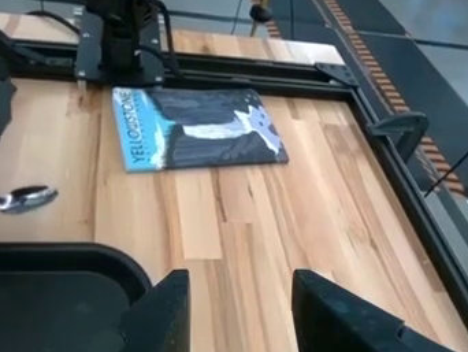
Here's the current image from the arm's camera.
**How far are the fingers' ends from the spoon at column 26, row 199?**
42.4 centimetres from the fingertips.

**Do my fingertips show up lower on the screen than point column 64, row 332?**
No.

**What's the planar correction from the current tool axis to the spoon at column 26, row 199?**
Shift 20.5 centimetres to the left and 10.1 centimetres down.

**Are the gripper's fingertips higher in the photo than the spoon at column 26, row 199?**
No.

